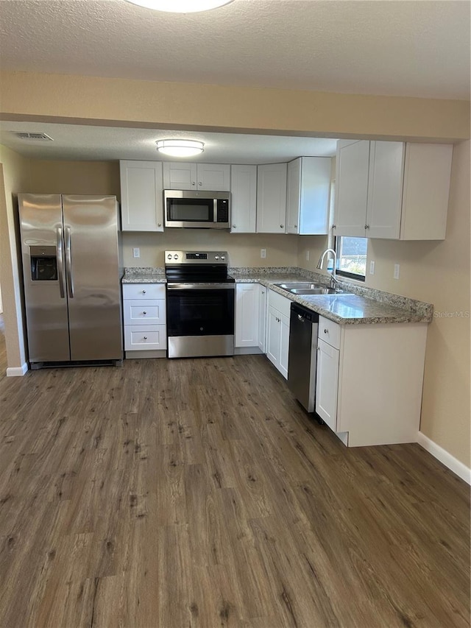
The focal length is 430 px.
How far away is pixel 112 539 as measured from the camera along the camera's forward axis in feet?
7.01

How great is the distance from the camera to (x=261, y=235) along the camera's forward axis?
18.6 ft

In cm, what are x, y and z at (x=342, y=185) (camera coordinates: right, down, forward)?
(86, -103, 348)

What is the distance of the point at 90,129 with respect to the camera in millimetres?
3418

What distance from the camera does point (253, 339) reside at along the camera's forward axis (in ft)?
16.8

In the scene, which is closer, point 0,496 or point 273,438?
point 0,496

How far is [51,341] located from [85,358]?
40 centimetres

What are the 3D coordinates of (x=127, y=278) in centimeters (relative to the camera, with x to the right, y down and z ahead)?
(-124, -40, 497)

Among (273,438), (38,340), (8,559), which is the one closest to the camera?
(8,559)

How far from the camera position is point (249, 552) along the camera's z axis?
2061 millimetres

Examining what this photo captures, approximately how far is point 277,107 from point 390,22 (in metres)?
0.83

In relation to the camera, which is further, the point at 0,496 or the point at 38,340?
the point at 38,340

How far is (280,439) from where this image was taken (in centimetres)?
317

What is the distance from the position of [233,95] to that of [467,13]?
114cm

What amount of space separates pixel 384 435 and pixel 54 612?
2.27 meters

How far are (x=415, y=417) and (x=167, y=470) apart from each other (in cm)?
178

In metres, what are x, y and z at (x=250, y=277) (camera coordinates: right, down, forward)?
(0.19, -0.47, 5.55)

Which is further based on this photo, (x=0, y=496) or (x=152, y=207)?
(x=152, y=207)

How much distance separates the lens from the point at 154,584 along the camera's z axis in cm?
187

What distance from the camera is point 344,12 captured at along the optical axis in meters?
1.53

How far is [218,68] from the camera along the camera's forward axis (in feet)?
6.72

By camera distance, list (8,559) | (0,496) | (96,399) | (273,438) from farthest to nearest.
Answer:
1. (96,399)
2. (273,438)
3. (0,496)
4. (8,559)

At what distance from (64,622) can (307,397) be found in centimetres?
222
